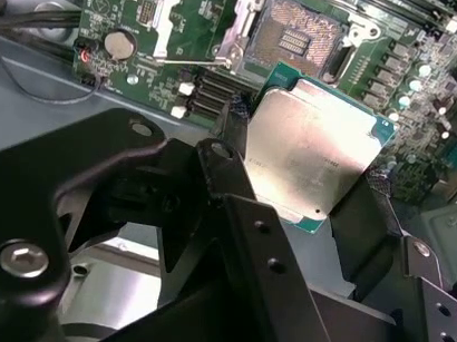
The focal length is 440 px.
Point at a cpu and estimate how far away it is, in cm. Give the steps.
Pixel: (310, 149)
Edges: (249, 119), (357, 180)
Size in pixels = √((357 - 249)² + (180 - 119)²) = 124 px
True size ≈ 4.2 cm
Distance from the camera = focal length × true size / size in pixels = 440 × 4.2 / 124 = 14.9 cm
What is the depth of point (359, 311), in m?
0.090
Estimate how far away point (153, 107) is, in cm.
34.6
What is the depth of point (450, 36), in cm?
30.3
